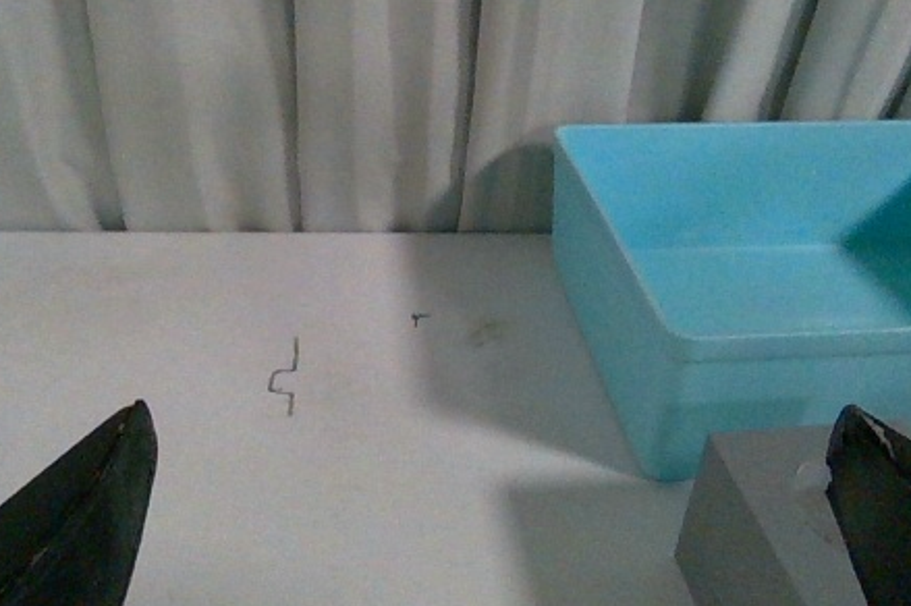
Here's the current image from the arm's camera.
alignment offset from the gripper axis to the round-recess cube at pixel column 756, row 563:
5.0 inches to the right and 7.6 inches down
end effector to the round-recess cube at pixel column 756, row 563 axial:
5.2 inches
the blue box at pixel column 650, row 310 left-right relation to gripper:
right
